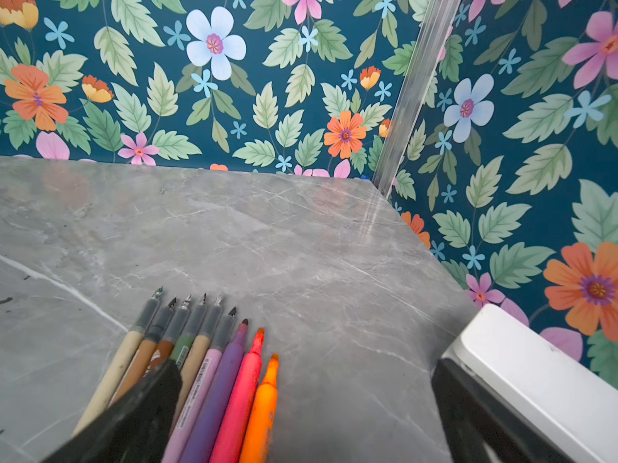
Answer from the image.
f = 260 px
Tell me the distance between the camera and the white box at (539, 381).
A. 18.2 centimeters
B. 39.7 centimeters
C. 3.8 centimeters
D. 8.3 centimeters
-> A
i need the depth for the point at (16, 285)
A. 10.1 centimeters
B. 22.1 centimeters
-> B
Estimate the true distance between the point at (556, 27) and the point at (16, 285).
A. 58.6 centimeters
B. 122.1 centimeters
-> A
